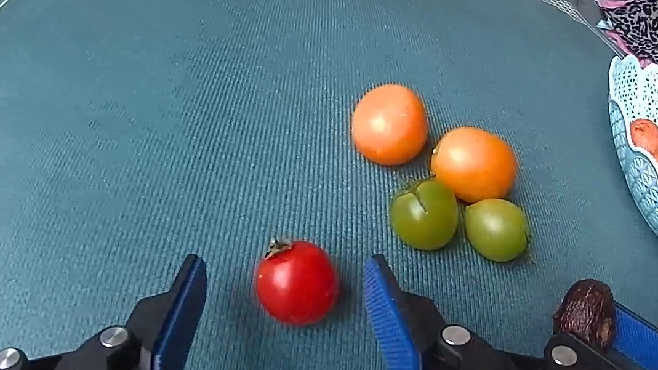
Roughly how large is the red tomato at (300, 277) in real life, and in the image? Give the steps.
True span ≈ 2.9 cm
Opposite edges: (273, 318), (321, 247)
Apparent span = √((321 - 273)² + (318 - 247)²) = 86 px
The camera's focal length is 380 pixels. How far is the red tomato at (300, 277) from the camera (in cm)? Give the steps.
Depth = focal length · true span / apparent span = 380 · 2.9 / 86 = 12.8 cm
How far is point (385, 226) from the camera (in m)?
0.162
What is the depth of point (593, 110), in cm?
25.1
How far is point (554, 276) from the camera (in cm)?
15.0
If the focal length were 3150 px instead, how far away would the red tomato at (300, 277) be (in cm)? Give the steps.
Depth = focal length · true span / apparent span = 3150 · 2.9 / 86 = 106.2 cm
